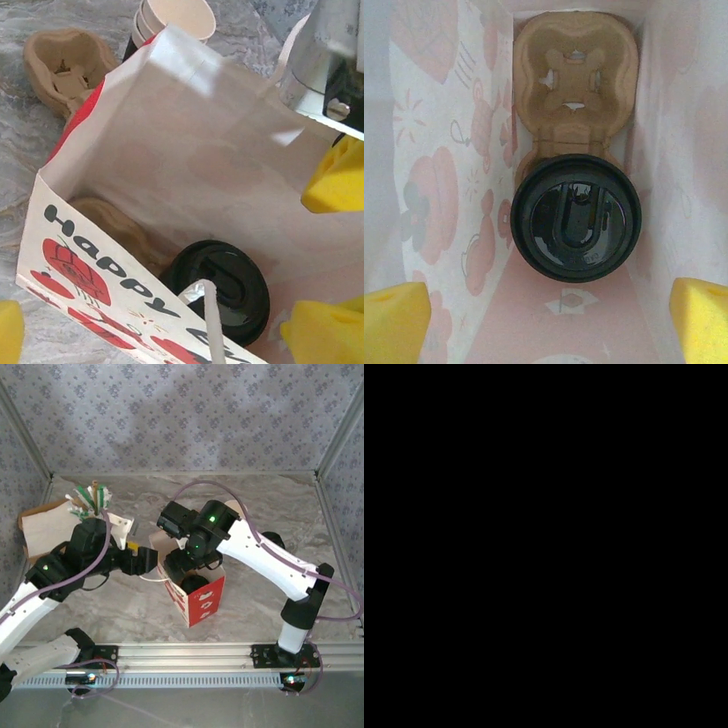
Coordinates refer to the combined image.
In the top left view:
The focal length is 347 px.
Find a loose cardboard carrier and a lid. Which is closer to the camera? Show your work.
Loose cardboard carrier: pixel (63, 66), depth ≈ 43.5 cm
Lid: pixel (222, 287), depth ≈ 27.0 cm
Compare the depths: 27.0 < 43.5
Answer: lid
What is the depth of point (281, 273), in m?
0.312
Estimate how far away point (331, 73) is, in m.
0.089
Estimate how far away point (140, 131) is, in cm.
26.6
